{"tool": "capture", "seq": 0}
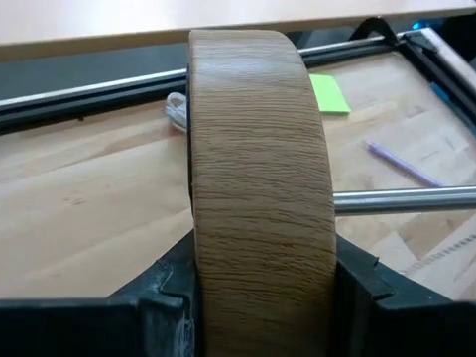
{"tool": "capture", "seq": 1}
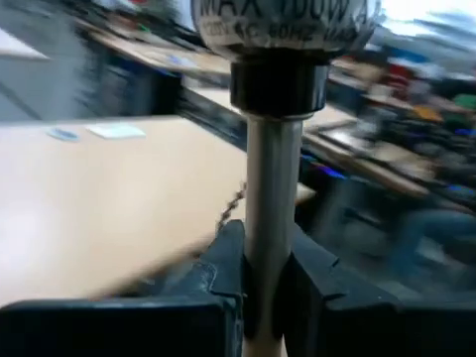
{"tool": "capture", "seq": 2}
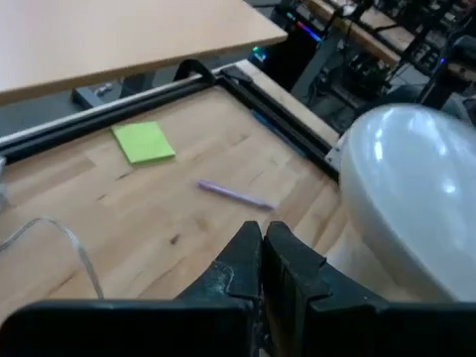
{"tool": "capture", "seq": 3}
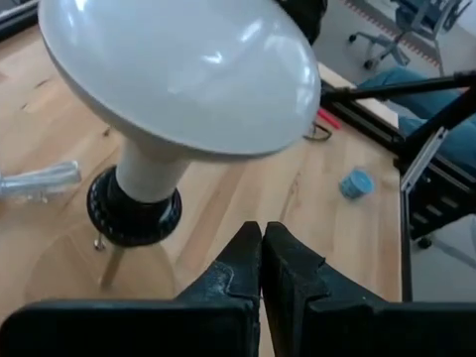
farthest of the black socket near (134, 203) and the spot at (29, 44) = the spot at (29, 44)
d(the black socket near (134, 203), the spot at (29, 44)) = 455 mm
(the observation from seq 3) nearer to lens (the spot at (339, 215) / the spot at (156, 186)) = the spot at (156, 186)
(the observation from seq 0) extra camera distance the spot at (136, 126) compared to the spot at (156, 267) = 291 mm
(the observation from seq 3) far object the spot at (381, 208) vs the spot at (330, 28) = the spot at (330, 28)
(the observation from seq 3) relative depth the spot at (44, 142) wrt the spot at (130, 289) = 54 mm
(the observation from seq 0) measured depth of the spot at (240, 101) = 87 mm
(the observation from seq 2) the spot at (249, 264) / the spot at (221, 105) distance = 614 mm
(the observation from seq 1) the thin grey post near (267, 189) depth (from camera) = 75 mm
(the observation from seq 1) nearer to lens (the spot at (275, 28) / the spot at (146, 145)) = the spot at (275, 28)
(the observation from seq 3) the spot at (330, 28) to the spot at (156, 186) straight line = 3334 mm
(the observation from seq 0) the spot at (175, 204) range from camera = 329 mm
